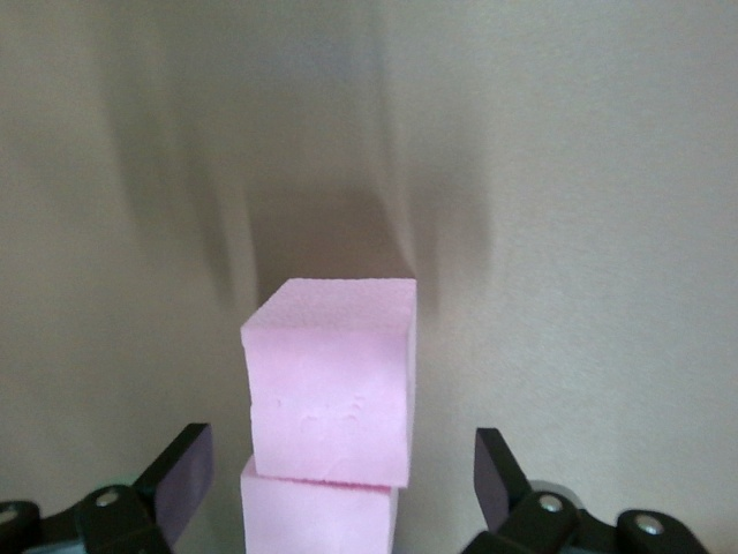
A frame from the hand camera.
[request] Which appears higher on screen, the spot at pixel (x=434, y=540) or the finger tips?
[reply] the finger tips
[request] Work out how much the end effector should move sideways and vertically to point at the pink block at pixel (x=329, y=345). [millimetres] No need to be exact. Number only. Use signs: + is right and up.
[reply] (-4, 42)
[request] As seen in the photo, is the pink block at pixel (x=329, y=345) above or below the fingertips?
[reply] above
